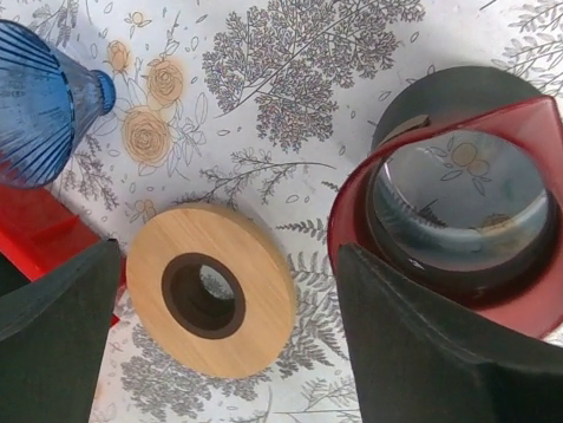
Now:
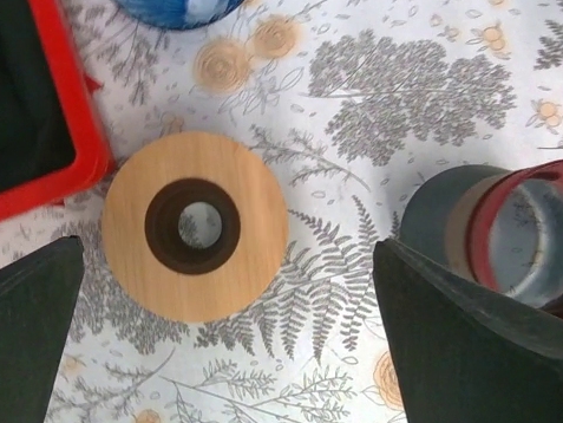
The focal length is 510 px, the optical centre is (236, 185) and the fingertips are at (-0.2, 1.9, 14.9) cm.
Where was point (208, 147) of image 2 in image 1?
[169, 226]
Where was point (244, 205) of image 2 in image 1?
[225, 257]
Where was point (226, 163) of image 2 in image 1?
[190, 231]
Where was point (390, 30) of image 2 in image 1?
out of view
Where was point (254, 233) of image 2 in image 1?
[249, 277]
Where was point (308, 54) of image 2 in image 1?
[199, 76]
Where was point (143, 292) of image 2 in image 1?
[207, 366]
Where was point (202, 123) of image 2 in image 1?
[164, 194]
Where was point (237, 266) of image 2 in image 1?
[256, 312]
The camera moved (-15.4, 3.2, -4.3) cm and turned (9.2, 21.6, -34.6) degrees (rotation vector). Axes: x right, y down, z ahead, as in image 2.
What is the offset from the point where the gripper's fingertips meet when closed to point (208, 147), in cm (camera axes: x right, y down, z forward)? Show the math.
Match in image 1: (169, 226)
Lens distortion: small
With the camera's turn undone = (169, 226) rotated by (-9.2, -21.6, 34.6) degrees = (-80, 201)
Disparity in x = -80 - 208 = -288 px
Pixels from centre = -80 - 236 = -316 px
Depth = (focal length * move right - pixels from centre * move ahead) / disparity = (510 * (-15.4) - (-316) * (-4.3)) / (-288) = (-7854 - 1358.8) / (-288) = -9212.8 / (-288) = 32.0 cm
Right of the camera = (x - centre x) * depth / focal length = (208 - 236) * 32.0 / 510 = -1.8 cm
Down from the camera = (y - centre y) * depth / focal length = (147 - 185) * 32.0 / 510 = -2.4 cm
From the fingertips = (right, down, depth) - fingertips = (-1.8, -2.4, 32.0) - (-0.2, 1.9, 14.9) = (-1.6, -4.3, 17.1) cm
Is that point where the fingertips would close? no
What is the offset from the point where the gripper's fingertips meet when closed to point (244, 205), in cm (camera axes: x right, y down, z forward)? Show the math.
Match in image 1: (225, 257)
Lens distortion: small
With the camera's turn undone = (225, 257) rotated by (-9.2, -21.6, 34.6) degrees = (-44, 266)
Disparity in x = -44 - 244 = -288 px
Pixels from centre = -44 - 236 = -280 px
Depth = (focal length * move right - pixels from centre * move ahead) / disparity = (510 * (-15.4) - (-280) * (-4.3)) / (-288) = (-7854 - 1204) / (-288) = -9058 / (-288) = 31.5 cm
Right of the camera = (x - centre x) * depth / focal length = (244 - 236) * 31.5 / 510 = 0.5 cm
Down from the camera = (y - centre y) * depth / focal length = (205 - 185) * 31.5 / 510 = 1.2 cm
From the fingertips = (right, down, depth) - fingertips = (0.5, 1.2, 31.5) - (-0.2, 1.9, 14.9) = (0.7, -0.7, 16.6) cm
Is that point where the fingertips would close? no
